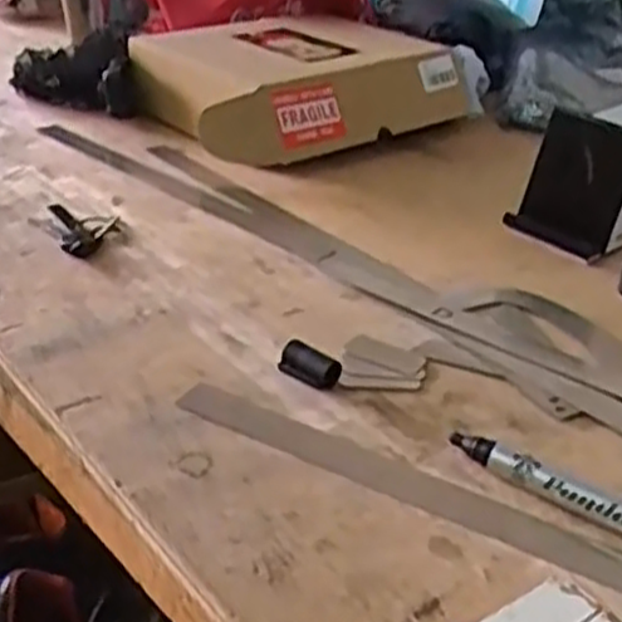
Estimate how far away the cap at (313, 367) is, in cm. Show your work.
Opposite edges: (281, 352), (338, 380)
Actual size ≈ 3.8 cm
Apparent size = √((338 - 281)² + (380 - 352)²) = 64 px
Focal length ≈ 910 px
Distance from the camera = focal length × actual size / apparent size = 910 × 3.8 / 64 = 54.0 cm
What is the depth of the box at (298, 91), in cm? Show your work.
Opposite edges: (140, 106), (457, 63)
Actual size ≈ 30.2 cm
Apparent size = √((457 - 140)² + (106 - 63)²) = 320 px
Distance from the camera = focal length × actual size / apparent size = 910 × 30.2 / 320 = 85.9 cm
